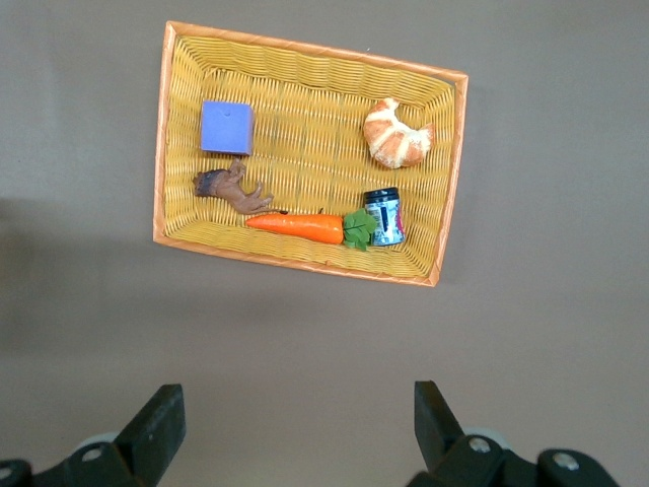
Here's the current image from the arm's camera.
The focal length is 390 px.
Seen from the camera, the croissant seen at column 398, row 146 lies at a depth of 0.526 m.
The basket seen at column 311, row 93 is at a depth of 0.562 m.
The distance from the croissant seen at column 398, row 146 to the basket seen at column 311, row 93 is 0.149 m.
